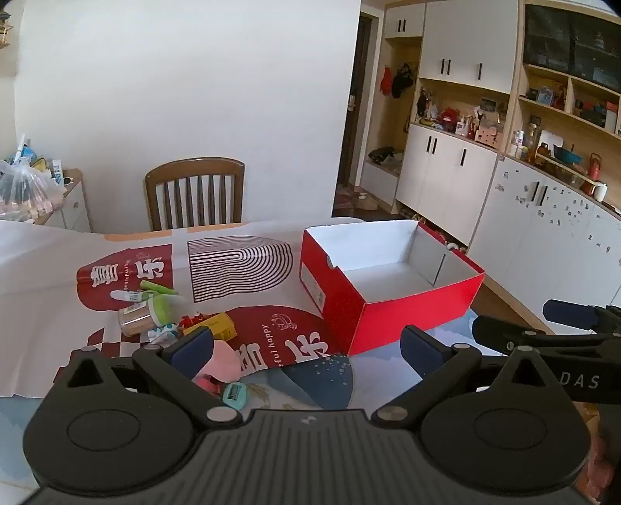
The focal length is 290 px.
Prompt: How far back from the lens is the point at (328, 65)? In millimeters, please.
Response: 1181 millimeters

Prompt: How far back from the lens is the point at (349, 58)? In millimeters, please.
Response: 1194 millimeters

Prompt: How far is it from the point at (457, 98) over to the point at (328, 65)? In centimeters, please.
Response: 175.9 centimeters

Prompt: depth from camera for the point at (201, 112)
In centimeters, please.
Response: 109.0 centimeters

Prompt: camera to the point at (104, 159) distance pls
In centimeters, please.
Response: 99.7 centimeters

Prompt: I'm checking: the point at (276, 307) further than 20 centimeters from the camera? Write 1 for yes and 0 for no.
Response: 1

